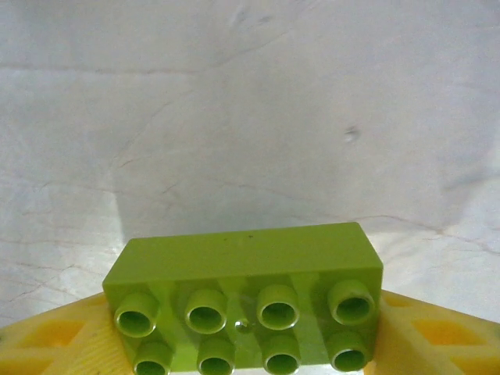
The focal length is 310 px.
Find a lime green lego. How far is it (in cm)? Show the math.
Location: (275, 300)
Opposite edges: (113, 314), (379, 294)
Size in the image = sqrt((379 - 113)^2 + (314 - 294)^2) = 267 px
Physical size: about 6.2 cm
Distance = focal length * physical size / size in the image = 310 * 6.2 / 267 = 7.2 cm
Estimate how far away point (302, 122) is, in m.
0.100
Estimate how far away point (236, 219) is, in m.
0.111
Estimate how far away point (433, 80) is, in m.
0.097
